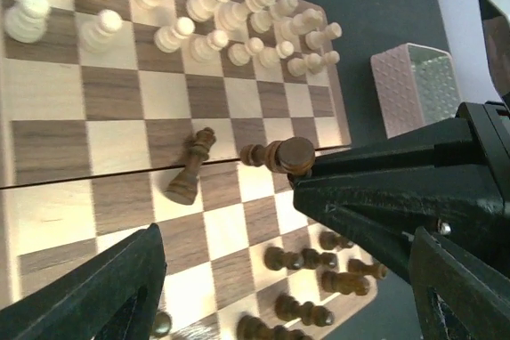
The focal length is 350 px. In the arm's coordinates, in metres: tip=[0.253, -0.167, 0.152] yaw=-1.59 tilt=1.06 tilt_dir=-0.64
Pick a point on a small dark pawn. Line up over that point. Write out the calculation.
Small dark pawn: at (276, 259)
Going straight down, the gripper lands at: (119, 248)
Error right in the image ≈ 0.101 m
Error up in the image ≈ -0.005 m
Image right, in the arm's axes = (cos(yaw), sin(yaw)) = (cos(-1.59), sin(-1.59)) = (-0.019, -1.000)
Image up, in the arm's axes = (-sin(yaw), cos(yaw)) = (1.000, -0.019)
Move = error right · image right + error up · image up = 0.101 · (-0.019, -1.000) + (-0.005) · (1.000, -0.019) = (-0.007, -0.101) m
Target = tip + move = (0.253, -0.167) + (-0.007, -0.101) = (0.246, -0.268) m
Length of the move = √((-0.007)² + (-0.101)²) = 0.101 m
Lined up to begin with (within 0.02 m)? 0.101 ≥ 0.02, so no
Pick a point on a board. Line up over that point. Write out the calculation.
Board: at (84, 115)
Going straight down, the gripper lands at: (119, 248)
Error right in the image ≈ -0.029 m
Error up in the image ≈ 0.063 m
Image right, in the arm's axes = (cos(yaw), sin(yaw)) = (cos(-1.59), sin(-1.59)) = (-0.019, -1.000)
Image up, in the arm's axes = (-sin(yaw), cos(yaw)) = (1.000, -0.019)
Move = error right · image right + error up · image up = -0.029 · (-0.019, -1.000) + 0.063 · (1.000, -0.019) = (0.064, 0.028) m
Target = tip + move = (0.253, -0.167) + (0.064, 0.028) = (0.317, -0.139) m
Length of the move = √(0.064² + 0.028²) = 0.070 m
Lined up to begin with (within 0.02 m)? 0.070 ≥ 0.02, so no
